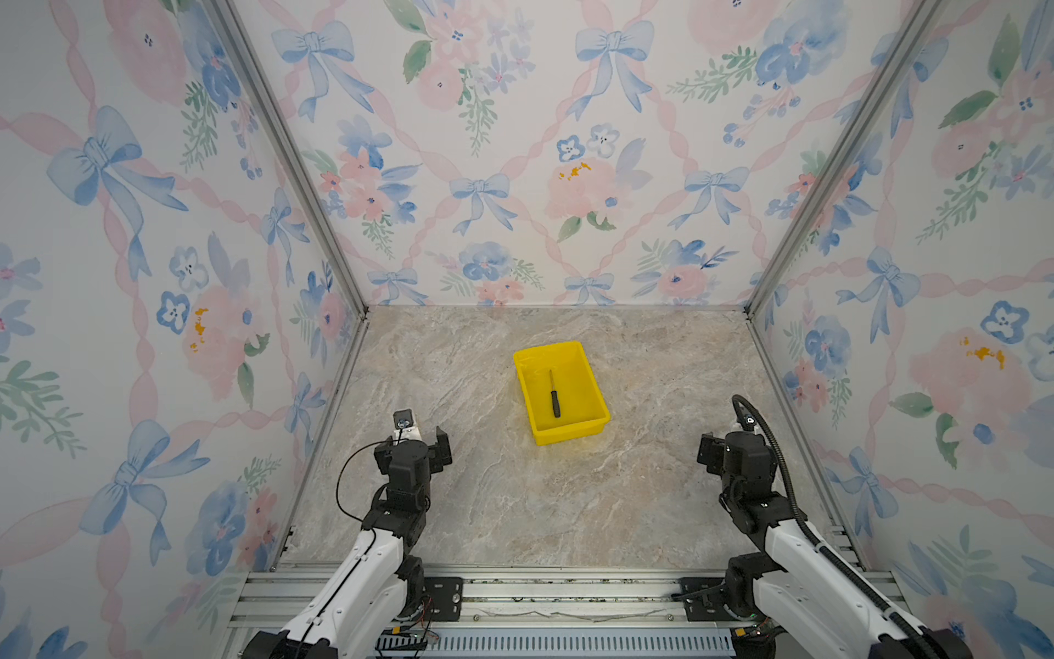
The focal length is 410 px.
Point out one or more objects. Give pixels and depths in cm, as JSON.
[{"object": "black screwdriver", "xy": [554, 392], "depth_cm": 102.9}, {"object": "yellow plastic bin", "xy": [584, 411], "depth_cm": 98.8}]
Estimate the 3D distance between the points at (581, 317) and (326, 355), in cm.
70.6
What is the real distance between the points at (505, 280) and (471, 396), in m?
0.36
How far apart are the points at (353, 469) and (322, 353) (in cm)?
32.9
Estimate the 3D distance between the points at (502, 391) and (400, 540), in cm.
49.5
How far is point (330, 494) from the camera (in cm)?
88.4
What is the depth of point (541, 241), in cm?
108.4
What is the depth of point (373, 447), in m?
0.95
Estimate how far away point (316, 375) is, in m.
0.99
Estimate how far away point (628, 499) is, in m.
0.88
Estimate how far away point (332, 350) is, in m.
1.12
